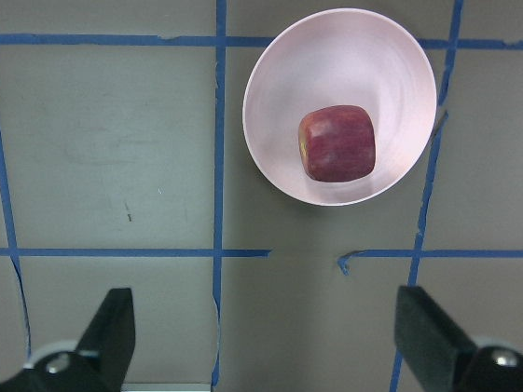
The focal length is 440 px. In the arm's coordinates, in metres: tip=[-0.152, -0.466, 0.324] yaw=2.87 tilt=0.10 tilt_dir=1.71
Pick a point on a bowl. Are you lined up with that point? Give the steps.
Bowl: at (339, 56)
Going straight down, the gripper lands at: (237, 139)
Gap right in the image: about 0.105 m
Gap up in the image: about 0.084 m
Image right, in the arm's axes = (cos(yaw), sin(yaw)) = (cos(2.87), sin(2.87)) = (-0.963, 0.268)
Image up, in the arm's axes = (-sin(yaw), cos(yaw)) = (-0.268, -0.963)
Move = gap right * image right + gap up * image up = 0.105 * (-0.963, 0.268) + 0.084 * (-0.268, -0.963) = (-0.124, -0.053) m
Target = tip + move = (-0.152, -0.466) + (-0.124, -0.053) = (-0.276, -0.519) m
Distance to move = sqrt((-0.124)^2 + (-0.053)^2) = 0.135 m
Lined up (within 0.02 m)? 0.135 >= 0.02, so no
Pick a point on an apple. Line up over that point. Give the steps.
Apple: at (337, 146)
Going straight down, the gripper lands at: (237, 139)
Gap right in the image: about 0.090 m
Gap up in the image: about 0.005 m
Image right, in the arm's axes = (cos(yaw), sin(yaw)) = (cos(2.87), sin(2.87)) = (-0.963, 0.268)
Image up, in the arm's axes = (-sin(yaw), cos(yaw)) = (-0.268, -0.963)
Move = gap right * image right + gap up * image up = 0.090 * (-0.963, 0.268) + 0.005 * (-0.268, -0.963) = (-0.088, 0.019) m
Target = tip + move = (-0.152, -0.466) + (-0.088, 0.019) = (-0.240, -0.447) m
Distance to move = sqrt((-0.088)^2 + 0.019^2) = 0.090 m
Lined up before the move (within 0.02 m)? 0.090 >= 0.02, so no
